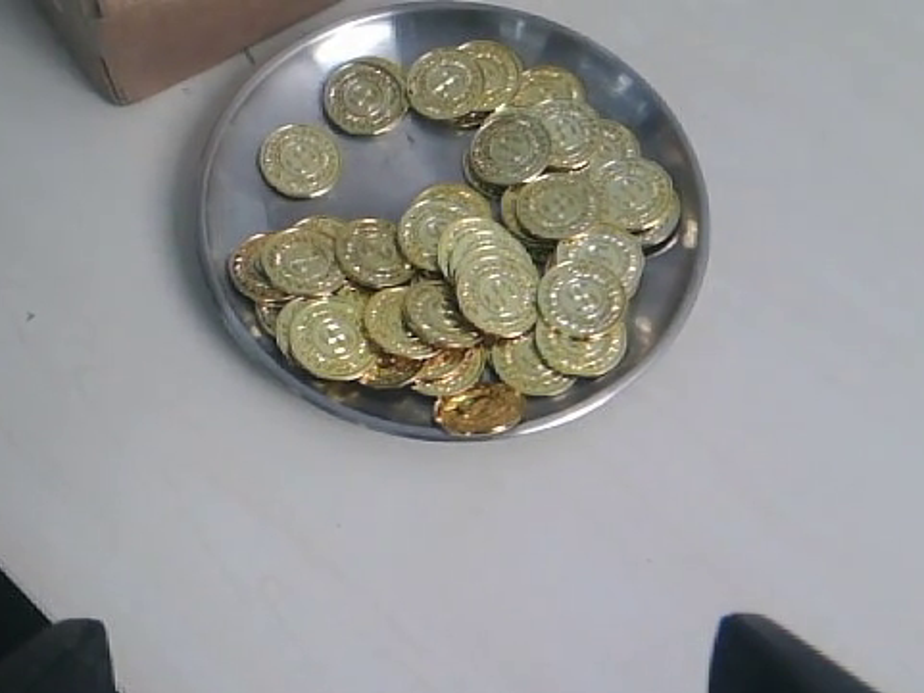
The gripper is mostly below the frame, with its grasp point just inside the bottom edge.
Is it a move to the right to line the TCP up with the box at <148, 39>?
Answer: No.
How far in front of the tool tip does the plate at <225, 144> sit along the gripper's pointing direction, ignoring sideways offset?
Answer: 12.3 in.
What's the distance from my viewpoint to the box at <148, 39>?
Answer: 15.4 in.
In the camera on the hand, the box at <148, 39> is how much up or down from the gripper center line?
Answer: 3.3 in up.
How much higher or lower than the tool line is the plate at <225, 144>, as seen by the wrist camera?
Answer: 1.7 in up.
